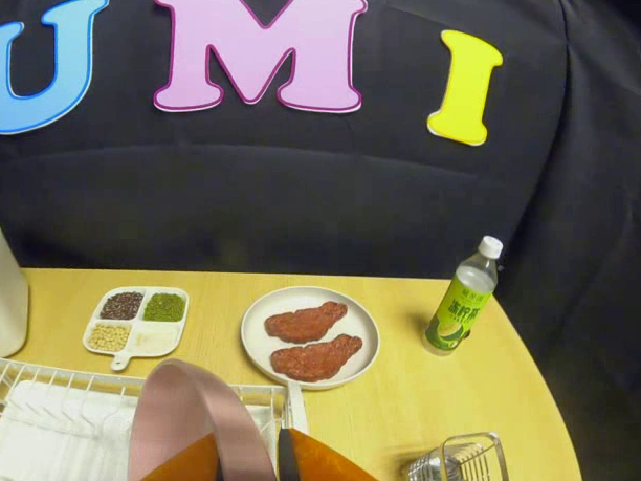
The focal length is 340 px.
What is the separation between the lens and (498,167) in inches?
28.89

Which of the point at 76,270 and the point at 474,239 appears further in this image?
the point at 474,239

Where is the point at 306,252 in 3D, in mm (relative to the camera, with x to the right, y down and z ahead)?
(-30, 28, 732)

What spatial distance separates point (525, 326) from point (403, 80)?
0.835 meters

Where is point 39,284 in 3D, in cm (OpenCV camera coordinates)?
(-55.8, 7.7, 51.4)

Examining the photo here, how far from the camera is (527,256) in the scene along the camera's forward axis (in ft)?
2.901

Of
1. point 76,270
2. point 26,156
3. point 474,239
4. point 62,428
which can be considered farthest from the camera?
point 474,239

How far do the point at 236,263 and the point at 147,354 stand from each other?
13.26 inches

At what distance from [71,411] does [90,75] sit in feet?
1.972

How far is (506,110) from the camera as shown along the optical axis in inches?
25.71

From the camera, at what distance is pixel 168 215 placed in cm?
61.0

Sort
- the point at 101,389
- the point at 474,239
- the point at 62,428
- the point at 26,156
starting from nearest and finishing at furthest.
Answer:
the point at 62,428, the point at 101,389, the point at 26,156, the point at 474,239

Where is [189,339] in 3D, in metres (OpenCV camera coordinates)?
(-0.190, 0.162, 0.454)

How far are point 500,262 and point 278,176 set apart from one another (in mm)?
745

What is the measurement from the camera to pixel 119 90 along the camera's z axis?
45.7 cm

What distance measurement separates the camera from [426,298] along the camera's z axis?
0.634m

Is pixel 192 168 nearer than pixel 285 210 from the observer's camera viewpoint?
Yes

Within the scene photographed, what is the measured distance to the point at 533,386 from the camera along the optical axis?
44.8 cm

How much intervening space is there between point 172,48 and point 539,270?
1046 mm

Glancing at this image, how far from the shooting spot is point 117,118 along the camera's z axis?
484mm

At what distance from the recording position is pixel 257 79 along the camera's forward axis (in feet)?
1.696

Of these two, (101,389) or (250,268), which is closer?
(101,389)

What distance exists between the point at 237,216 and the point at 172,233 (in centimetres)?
13.5
